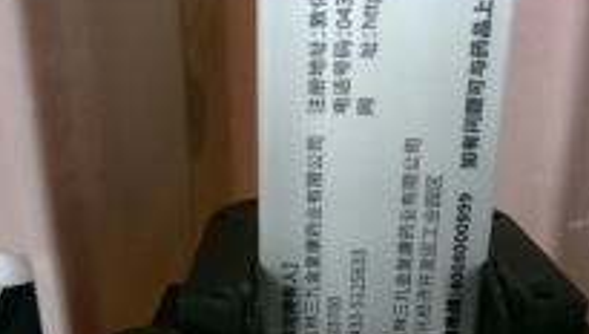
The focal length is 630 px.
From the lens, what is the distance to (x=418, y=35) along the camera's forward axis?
0.076 meters

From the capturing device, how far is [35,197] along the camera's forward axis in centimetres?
6.4

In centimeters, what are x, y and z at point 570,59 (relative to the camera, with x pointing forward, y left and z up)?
(17.8, -7.8, 3.0)

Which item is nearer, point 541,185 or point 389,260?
point 389,260

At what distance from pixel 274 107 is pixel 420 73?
18 mm

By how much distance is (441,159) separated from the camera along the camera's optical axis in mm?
80

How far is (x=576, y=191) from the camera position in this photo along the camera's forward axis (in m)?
0.187

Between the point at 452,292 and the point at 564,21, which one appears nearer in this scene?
the point at 452,292

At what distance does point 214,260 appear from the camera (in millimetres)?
83

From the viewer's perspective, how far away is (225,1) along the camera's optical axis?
178 mm

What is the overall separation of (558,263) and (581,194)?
0.074ft

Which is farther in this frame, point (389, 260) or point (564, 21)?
point (564, 21)

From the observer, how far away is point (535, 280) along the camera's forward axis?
0.078 metres

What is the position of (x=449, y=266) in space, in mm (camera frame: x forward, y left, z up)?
(83, -21, -13)

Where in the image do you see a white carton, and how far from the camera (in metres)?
(380, 125), 0.079 metres

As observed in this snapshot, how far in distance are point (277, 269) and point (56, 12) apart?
0.041 meters

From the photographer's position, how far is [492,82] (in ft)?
0.254
